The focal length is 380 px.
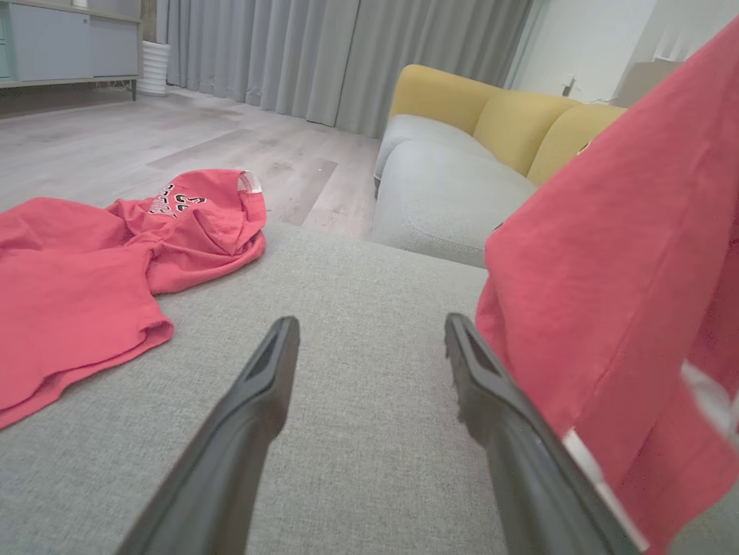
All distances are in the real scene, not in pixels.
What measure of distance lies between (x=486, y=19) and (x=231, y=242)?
3.87m

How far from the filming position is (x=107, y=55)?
7.471 feet

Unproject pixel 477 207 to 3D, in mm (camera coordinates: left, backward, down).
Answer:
(-242, -847, -156)

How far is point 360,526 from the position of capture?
0.19m

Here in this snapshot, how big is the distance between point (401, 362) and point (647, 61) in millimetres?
2062

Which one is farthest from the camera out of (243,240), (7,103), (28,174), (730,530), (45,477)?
(7,103)

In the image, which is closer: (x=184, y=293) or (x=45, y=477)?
(x=45, y=477)

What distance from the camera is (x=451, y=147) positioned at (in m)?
1.66

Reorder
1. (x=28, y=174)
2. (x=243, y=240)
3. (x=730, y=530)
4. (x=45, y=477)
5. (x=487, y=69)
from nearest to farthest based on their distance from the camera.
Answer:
(x=45, y=477)
(x=730, y=530)
(x=243, y=240)
(x=28, y=174)
(x=487, y=69)

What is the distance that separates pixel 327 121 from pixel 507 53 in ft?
5.76

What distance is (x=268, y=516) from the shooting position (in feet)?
0.61

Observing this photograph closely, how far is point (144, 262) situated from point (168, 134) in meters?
2.19

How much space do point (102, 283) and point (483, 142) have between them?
2.50 m

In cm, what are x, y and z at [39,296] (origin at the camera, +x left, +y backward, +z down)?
(23.8, -26.4, 1.3)

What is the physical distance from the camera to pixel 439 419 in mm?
255

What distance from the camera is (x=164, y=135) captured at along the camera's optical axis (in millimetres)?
2101

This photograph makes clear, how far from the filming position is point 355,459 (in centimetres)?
21.9

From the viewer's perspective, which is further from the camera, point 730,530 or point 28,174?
point 28,174

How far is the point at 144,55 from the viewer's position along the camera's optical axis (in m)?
2.76

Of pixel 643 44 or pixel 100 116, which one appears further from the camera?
pixel 100 116

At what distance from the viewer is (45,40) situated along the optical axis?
5.959 feet

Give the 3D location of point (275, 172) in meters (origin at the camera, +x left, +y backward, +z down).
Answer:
(0.485, -1.973, -0.545)

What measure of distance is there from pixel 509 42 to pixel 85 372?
4.08 m
